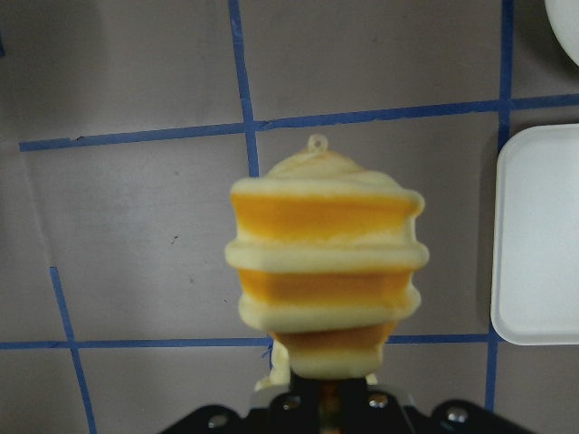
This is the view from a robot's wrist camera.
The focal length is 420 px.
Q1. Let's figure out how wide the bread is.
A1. Somewhere near 62 millimetres.

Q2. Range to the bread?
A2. Its depth is about 120 millimetres.

